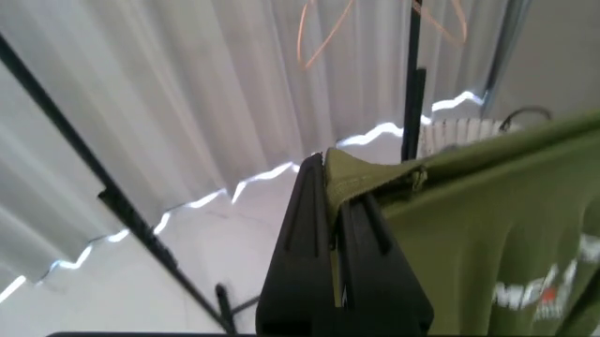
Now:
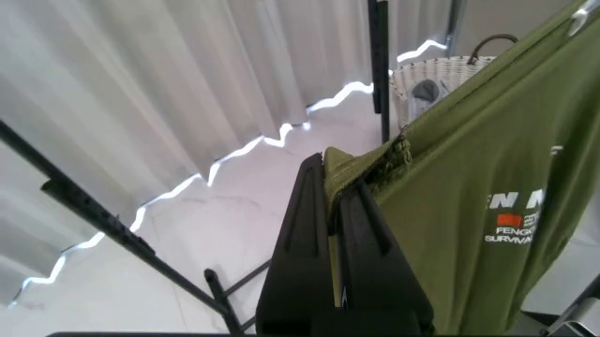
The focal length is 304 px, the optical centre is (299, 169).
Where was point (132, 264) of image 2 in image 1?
[150, 265]
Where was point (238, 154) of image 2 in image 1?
[265, 177]
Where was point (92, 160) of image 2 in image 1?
[133, 163]
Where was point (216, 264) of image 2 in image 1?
[227, 279]
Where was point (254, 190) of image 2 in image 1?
[275, 214]
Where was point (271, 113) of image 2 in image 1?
[302, 143]
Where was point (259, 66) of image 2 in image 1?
[298, 99]
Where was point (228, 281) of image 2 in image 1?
[236, 299]
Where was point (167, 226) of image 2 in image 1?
[188, 234]
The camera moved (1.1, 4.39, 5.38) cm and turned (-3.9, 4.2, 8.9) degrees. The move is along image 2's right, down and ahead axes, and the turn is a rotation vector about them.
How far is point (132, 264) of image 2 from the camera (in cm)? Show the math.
Match in image 1: (150, 265)
Lens distortion: small
With the camera's turn undone = (150, 265) rotated by (3.9, -4.2, -8.9) degrees = (141, 270)
Parallax in x = 141 - 132 = 9 px, too small to triangulate
Estimated depth ≈ 127.7 cm
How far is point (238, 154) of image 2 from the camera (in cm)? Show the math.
Match in image 1: (265, 177)
Lens distortion: small
With the camera's turn undone = (265, 177) rotated by (3.9, -4.2, -8.9) degrees = (242, 163)
Parallax in y = 163 - 154 = 9 px, too small to triangulate
Estimated depth ≈ 157.9 cm
